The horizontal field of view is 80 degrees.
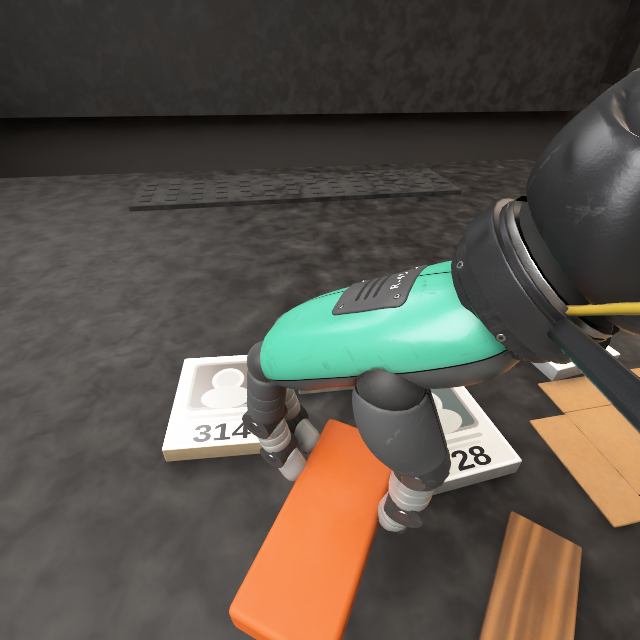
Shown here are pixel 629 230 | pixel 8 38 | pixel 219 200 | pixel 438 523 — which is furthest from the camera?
pixel 8 38

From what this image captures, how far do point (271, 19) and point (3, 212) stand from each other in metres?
1.055

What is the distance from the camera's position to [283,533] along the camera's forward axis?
233 mm

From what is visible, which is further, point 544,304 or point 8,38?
point 8,38

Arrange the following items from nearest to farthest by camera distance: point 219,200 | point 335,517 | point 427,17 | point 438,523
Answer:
1. point 335,517
2. point 438,523
3. point 219,200
4. point 427,17

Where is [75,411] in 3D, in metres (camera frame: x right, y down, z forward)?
(-0.292, 0.109, 0.456)

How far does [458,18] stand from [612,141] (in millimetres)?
1770

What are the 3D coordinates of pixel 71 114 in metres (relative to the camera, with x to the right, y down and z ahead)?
(-0.887, -0.733, 1.362)

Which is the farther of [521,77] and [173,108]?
[521,77]

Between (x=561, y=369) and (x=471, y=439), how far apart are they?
0.622 ft

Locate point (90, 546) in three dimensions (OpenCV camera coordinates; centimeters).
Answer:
(-20.2, 20.0, 33.6)

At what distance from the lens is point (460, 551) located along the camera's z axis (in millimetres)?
338

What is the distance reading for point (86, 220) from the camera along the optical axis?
3.022 feet

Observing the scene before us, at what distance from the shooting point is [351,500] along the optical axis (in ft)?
0.816

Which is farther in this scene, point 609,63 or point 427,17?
point 609,63

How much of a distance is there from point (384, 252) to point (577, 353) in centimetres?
72.7

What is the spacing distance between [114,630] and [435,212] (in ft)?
3.269

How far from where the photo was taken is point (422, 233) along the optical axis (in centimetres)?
89.4

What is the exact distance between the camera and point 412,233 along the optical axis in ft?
2.931

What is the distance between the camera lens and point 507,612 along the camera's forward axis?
0.298 meters

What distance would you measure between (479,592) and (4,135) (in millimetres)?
1965

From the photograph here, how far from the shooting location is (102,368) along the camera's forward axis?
0.515 metres

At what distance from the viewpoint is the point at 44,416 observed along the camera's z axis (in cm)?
44.9
